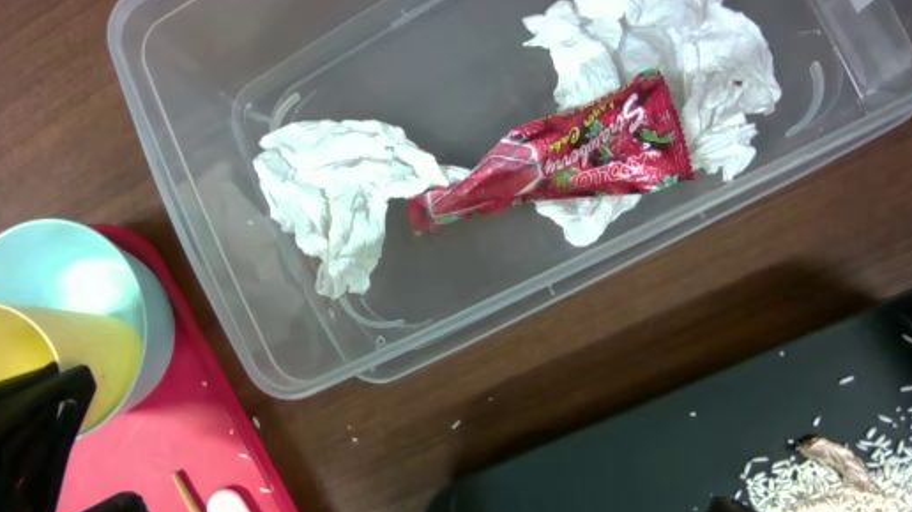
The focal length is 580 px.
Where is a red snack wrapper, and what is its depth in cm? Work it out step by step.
Location: (603, 149)
Edges: (411, 211), (679, 122)
Size in the image = sqrt((679 - 411)**2 + (211 - 122)**2) = 282 px
Actual size ~ 13.3 cm
Distance = focal length * actual size / size in the image = 580 * 13.3 / 282 = 27.4 cm
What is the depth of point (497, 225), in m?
0.308
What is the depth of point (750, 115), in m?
0.277
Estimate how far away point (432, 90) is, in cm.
31.7
